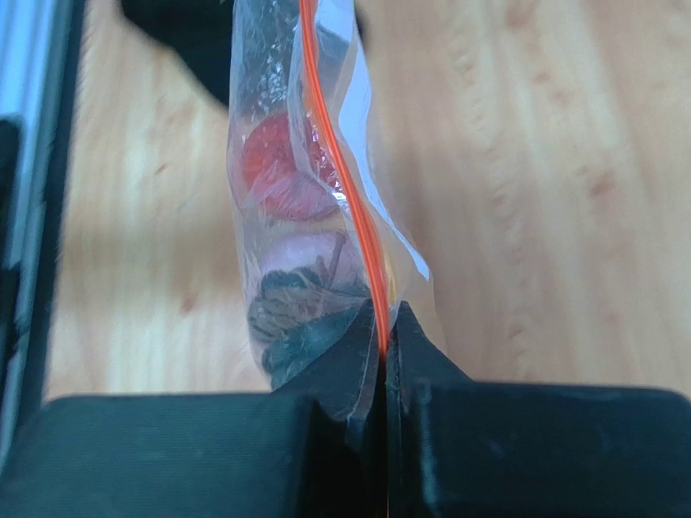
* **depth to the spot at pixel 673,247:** 13.3 inches
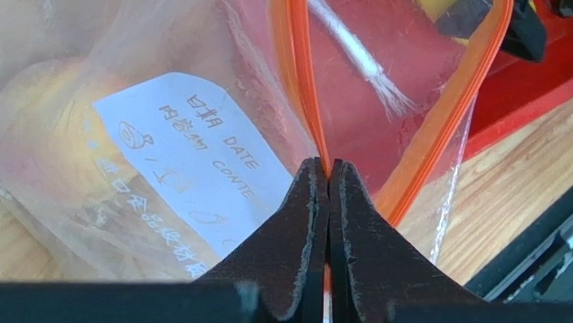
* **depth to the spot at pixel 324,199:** 4.6 inches
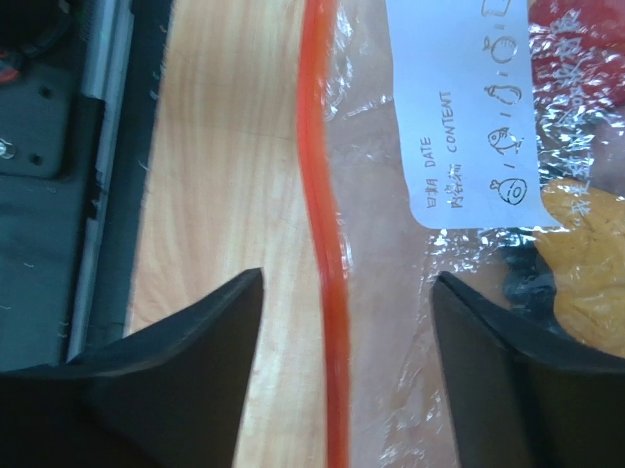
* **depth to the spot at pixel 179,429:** 3.2 inches
